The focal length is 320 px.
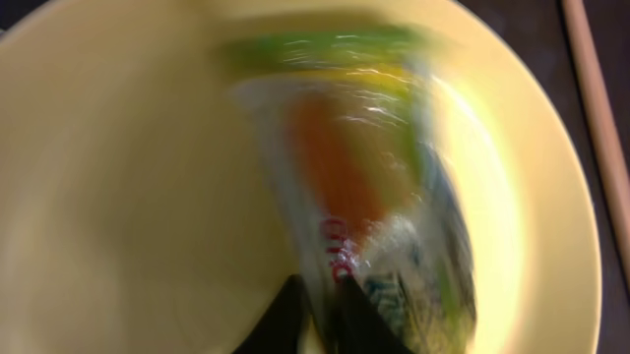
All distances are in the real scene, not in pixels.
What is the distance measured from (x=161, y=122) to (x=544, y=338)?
14.0 centimetres

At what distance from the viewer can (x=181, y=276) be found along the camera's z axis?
0.10 metres

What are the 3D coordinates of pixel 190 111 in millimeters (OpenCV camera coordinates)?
(-38, -20, 95)

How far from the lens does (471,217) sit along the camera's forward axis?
0.360 ft

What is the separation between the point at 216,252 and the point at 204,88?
0.05 metres

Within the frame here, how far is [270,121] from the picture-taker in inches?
3.91

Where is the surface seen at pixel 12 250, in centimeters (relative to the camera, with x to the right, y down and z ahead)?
(-7.9, 1.9, 8.2)

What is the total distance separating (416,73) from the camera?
0.10 meters

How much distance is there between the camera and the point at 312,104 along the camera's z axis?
0.10 m

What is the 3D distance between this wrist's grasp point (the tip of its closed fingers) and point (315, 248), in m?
0.01

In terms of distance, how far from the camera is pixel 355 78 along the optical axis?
10.1 cm

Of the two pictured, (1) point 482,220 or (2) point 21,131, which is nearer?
(2) point 21,131

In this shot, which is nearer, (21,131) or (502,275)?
(21,131)

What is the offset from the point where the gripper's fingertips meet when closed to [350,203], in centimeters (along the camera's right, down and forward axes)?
(1.1, -2.6, 0.3)

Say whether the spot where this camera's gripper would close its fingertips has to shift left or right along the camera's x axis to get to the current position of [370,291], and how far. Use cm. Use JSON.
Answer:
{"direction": "right", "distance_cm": 1.7}

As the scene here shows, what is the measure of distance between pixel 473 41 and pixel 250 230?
3.47 inches

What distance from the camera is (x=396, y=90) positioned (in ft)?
0.34

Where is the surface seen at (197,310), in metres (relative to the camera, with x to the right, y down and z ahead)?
(-0.036, 0.040, 0.095)

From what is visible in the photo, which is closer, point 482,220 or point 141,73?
point 141,73

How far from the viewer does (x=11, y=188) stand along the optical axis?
79 mm

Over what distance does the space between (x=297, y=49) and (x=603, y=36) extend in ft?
0.39

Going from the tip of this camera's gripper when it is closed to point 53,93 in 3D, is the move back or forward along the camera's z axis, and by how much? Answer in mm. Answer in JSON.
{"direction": "back", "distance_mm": 18}

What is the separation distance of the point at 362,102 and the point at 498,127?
0.150 feet

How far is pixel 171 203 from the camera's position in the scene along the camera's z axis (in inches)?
3.74

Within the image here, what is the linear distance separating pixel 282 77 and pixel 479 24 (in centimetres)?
6.0
